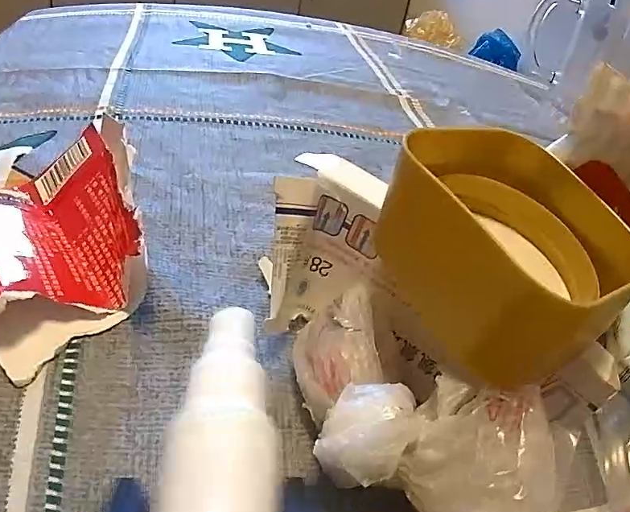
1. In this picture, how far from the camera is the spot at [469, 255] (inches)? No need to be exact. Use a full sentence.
The spot at [469, 255] has a depth from the camera of 4 in.
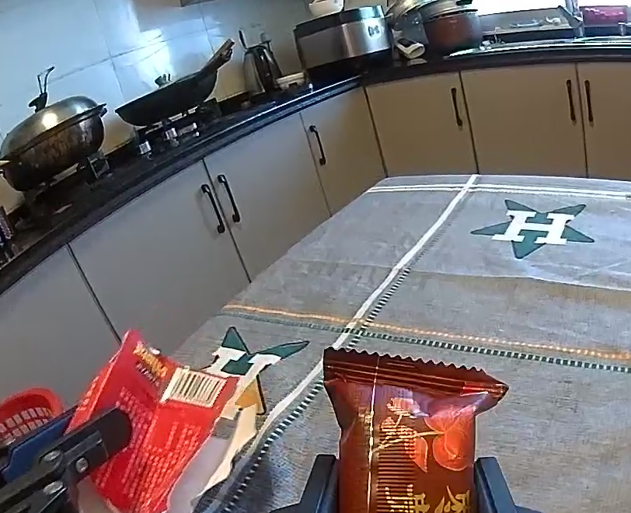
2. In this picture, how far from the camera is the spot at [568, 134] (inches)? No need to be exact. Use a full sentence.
The spot at [568, 134] has a depth from the camera of 50 in.
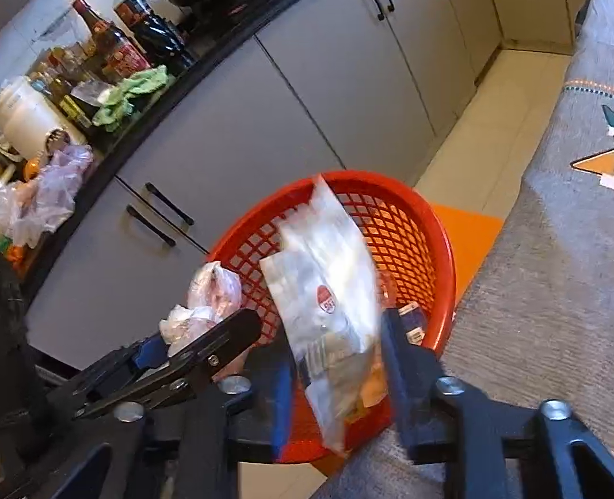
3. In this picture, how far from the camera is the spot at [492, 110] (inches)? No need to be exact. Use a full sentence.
The spot at [492, 110] has a depth from the camera of 45 in.
